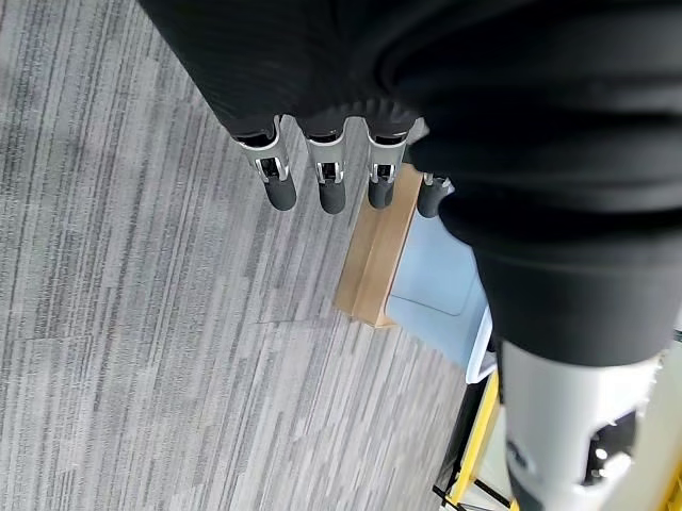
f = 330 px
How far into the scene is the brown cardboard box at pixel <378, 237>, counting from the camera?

84.1 cm

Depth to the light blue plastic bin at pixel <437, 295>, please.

74.5 cm

